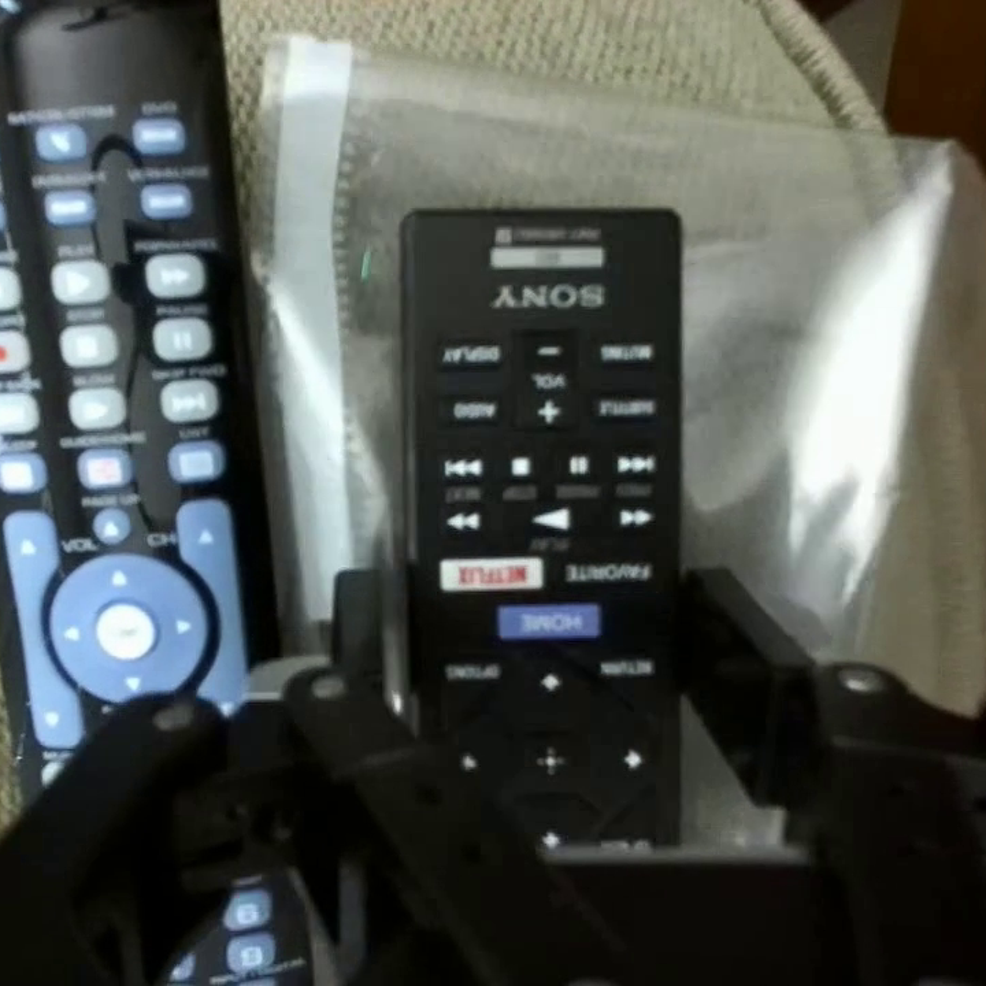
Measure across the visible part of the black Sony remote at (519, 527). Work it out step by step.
Real size ≈ 4.4 cm
Opposite edges: (403, 527), (679, 527)
Size in the image = 679 − 403 = 276 px
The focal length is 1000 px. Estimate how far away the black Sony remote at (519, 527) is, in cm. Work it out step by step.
Depth = focal length × real size / size in the image = 1000 × 4.4 / 276 = 15.9 cm
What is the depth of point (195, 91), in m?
0.151
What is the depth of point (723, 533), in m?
0.184
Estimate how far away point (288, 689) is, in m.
0.125
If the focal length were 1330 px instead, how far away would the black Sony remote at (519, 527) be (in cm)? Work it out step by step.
Depth = focal length × real size / size in the image = 1330 × 4.4 / 276 = 21.2 cm
